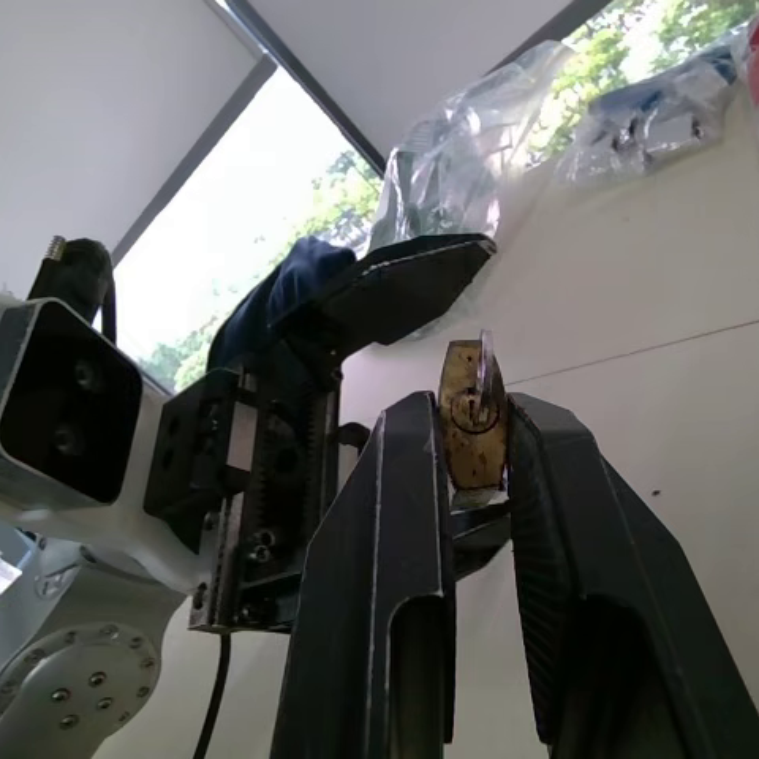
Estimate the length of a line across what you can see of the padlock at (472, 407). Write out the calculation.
Actual span ≈ 2.5 cm
Edge pixels: (463, 340), (485, 492)
Apparent span = √((485 - 463)² + (492 - 340)²) = 154 px
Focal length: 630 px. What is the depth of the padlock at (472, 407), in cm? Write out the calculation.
Depth = focal length × actual span / apparent span = 630 × 2.5 / 154 = 10.2 cm
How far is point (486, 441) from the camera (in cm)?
9.9
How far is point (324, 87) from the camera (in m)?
0.876
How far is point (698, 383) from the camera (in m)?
0.278
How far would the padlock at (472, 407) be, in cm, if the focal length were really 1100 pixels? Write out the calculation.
Depth = focal length × actual span / apparent span = 1100 × 2.5 / 154 = 17.9 cm
